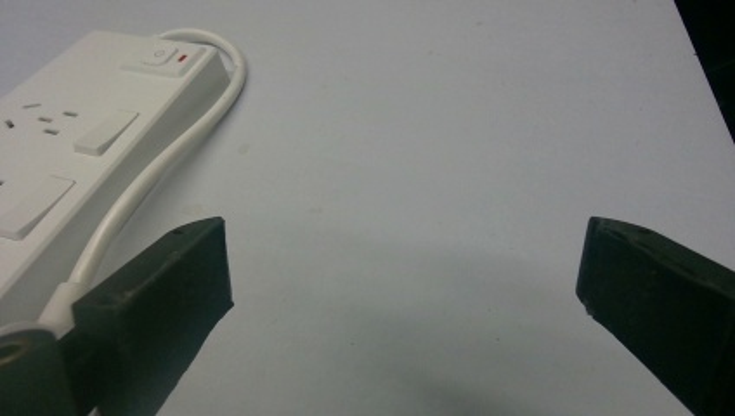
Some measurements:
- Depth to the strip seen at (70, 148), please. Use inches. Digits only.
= 6.7
